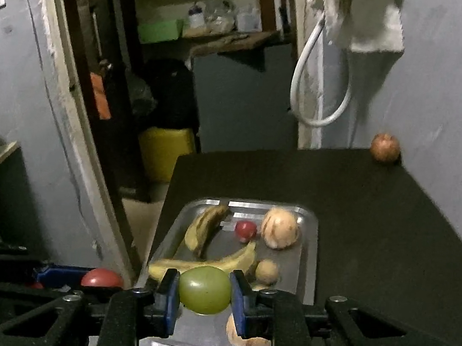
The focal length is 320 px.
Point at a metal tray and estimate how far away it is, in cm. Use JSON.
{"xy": [197, 341], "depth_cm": 31.5}
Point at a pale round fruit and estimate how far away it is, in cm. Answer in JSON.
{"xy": [204, 287], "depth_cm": 13.6}
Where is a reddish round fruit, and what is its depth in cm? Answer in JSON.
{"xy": [96, 277], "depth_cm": 22.7}
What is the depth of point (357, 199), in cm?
48.8
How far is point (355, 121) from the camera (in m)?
0.82
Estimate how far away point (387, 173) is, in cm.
54.7
